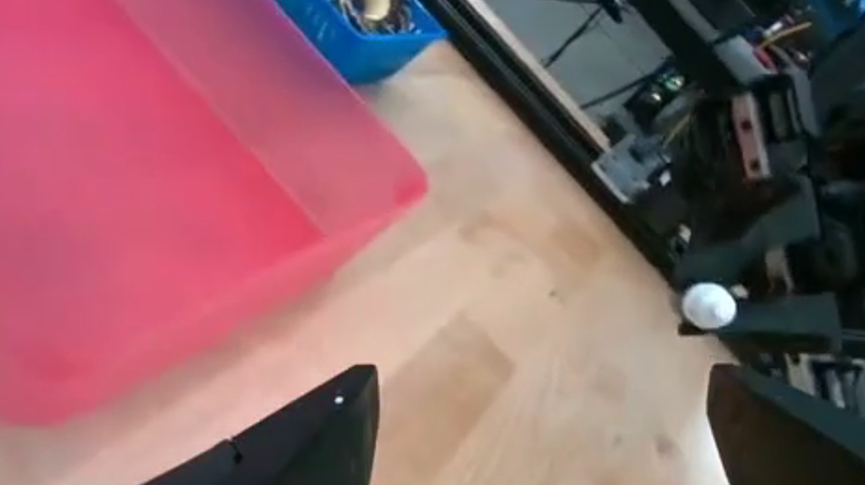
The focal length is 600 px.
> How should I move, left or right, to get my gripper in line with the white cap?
right
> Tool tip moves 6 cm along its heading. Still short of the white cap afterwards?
yes
